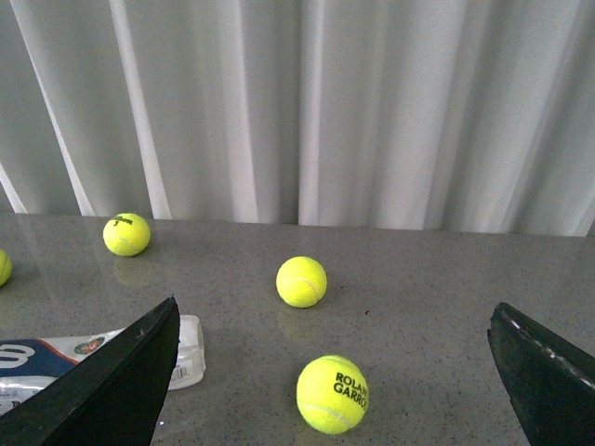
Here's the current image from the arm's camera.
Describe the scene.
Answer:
Several yellow-green tennis balls sit on a dark grey surface in front of a pale grey, curtain-like backdrop. A white, dark blue and red object with printed lettering lies at the left, partly out of view. Two black gripper fingers reach in from the left and right sides.
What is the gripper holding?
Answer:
Nothing, it's empty.
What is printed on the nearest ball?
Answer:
The nearest ball has "ROLAND GARRO" visible on it in dark capital letters.
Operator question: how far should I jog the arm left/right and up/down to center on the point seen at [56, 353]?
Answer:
0.239 m left, 0.210 m down
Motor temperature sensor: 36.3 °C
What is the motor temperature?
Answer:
The motor temperature is 36.3 °C.
